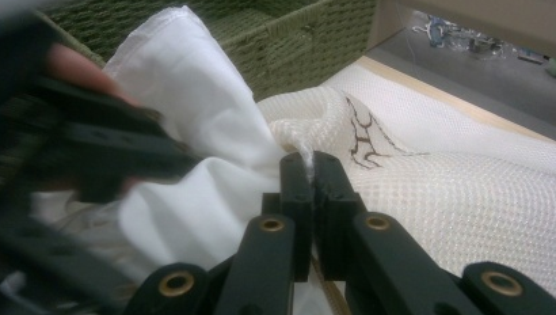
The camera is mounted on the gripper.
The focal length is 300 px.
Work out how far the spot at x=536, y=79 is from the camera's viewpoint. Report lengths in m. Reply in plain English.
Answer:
1.499 m or so.
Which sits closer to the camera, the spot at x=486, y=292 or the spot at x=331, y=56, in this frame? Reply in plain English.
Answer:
The spot at x=486, y=292 is nearer the lens.
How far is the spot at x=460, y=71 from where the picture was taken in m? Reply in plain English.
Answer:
The spot at x=460, y=71 sits about 1.539 m away.
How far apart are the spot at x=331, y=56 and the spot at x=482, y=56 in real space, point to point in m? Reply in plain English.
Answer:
roughly 1.702 m
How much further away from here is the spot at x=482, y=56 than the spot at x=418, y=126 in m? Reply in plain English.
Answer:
It's 1.281 m deeper.
